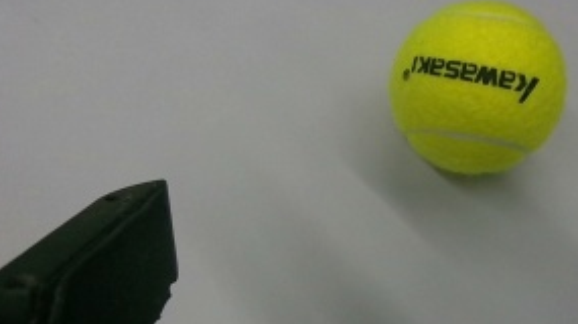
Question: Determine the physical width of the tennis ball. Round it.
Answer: I'd say 6cm.

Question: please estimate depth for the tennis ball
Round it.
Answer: Approximately 14cm.

